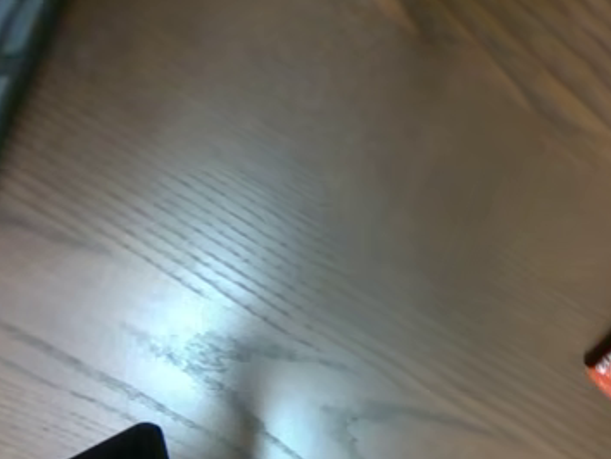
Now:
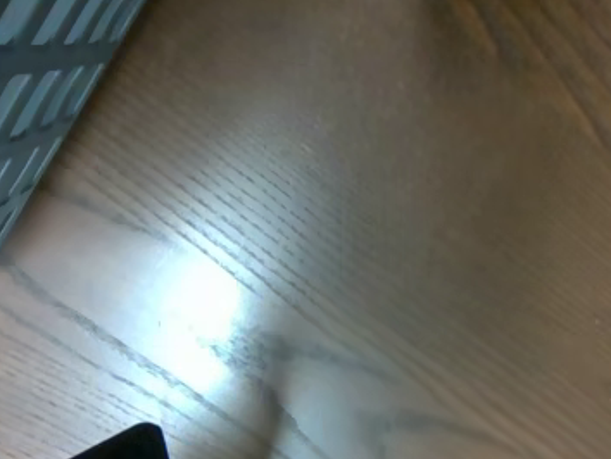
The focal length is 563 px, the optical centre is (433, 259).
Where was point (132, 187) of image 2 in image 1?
[66, 202]
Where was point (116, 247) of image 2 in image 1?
[59, 264]
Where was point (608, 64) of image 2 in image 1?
[532, 31]
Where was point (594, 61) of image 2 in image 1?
[518, 29]
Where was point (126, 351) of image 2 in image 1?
[82, 367]
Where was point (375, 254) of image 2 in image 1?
[320, 246]
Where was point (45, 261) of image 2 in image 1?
out of view
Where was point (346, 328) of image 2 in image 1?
[300, 324]
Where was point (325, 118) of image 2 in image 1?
[251, 114]
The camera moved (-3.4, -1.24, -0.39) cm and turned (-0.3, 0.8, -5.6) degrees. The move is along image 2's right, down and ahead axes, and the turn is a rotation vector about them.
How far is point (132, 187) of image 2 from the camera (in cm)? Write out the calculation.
Match in image 1: (66, 202)
Lens distortion: small
Without the rotation = (66, 202) rotated by (0.3, -0.8, 5.6) degrees = (62, 162)
Shift in x = 62 - 132 = -70 px
Pixels from centre = 62 - 433 = -371 px
Depth = (focal length * move right - pixels from centre * move ahead) / shift = (563 * (-3.4) - (-371) * (-0.39)) / (-70) = (-1914.2 - 144.69) / (-70) = -2058.89 / (-70) = 29.4 cm
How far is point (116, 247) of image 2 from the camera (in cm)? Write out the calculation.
Match in image 1: (59, 264)
Lens distortion: small
Without the rotation = (59, 264) rotated by (0.3, -0.8, 5.6) degrees = (49, 224)
Shift in x = 49 - 116 = -67 px
Pixels from centre = 49 - 433 = -384 px
Depth = (focal length * move right - pixels from centre * move ahead) / shift = (563 * (-3.4) - (-384) * (-0.39)) / (-67) = (-1914.2 - 149.76) / (-67) = -2063.96 / (-67) = 30.8 cm
